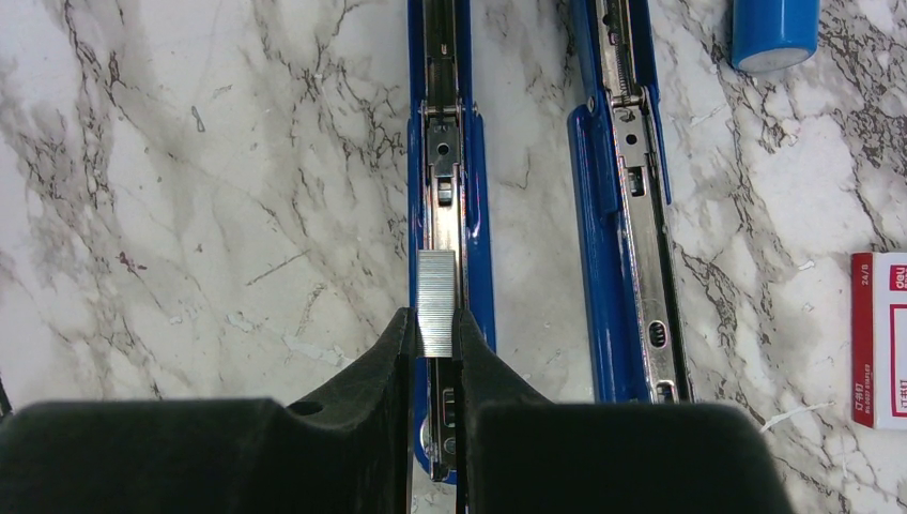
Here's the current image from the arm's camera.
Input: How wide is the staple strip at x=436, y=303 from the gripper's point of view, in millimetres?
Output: Best guess: 12 millimetres.
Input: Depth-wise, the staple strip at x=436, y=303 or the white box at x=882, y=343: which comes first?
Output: The staple strip, I think.
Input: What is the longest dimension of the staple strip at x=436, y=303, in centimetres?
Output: 3.4 centimetres, roughly.
